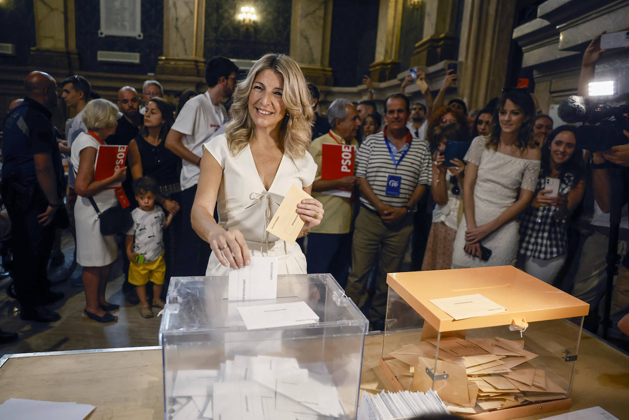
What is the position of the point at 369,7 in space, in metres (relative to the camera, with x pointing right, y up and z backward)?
(1.19, 4.40, -9.03)

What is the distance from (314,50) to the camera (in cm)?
878

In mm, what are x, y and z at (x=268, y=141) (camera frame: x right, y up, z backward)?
(-181, 270, -1651)

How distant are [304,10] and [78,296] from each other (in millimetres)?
7367

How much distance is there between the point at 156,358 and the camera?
4.21 feet

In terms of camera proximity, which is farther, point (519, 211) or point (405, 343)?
point (519, 211)

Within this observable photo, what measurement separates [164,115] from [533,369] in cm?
302

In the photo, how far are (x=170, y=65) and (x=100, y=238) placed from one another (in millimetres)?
6190

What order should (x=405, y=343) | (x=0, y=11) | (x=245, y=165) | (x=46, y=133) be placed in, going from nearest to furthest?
(x=405, y=343)
(x=245, y=165)
(x=46, y=133)
(x=0, y=11)

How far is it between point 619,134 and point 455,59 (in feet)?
10.1

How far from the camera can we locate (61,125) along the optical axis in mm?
7391

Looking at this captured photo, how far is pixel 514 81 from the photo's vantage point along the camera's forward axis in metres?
3.89

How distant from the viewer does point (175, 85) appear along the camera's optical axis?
820 cm

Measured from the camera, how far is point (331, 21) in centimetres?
880

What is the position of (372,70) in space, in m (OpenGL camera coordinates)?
(1.07, 2.56, -7.66)

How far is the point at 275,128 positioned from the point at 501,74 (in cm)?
313

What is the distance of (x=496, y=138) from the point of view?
8.20 feet

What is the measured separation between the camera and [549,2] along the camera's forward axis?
2877mm

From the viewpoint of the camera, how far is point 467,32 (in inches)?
161

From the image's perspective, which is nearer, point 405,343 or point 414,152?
point 405,343

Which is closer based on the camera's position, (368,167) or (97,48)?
(368,167)

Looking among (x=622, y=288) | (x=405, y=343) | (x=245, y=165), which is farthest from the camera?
(x=622, y=288)

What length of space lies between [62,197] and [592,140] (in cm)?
339
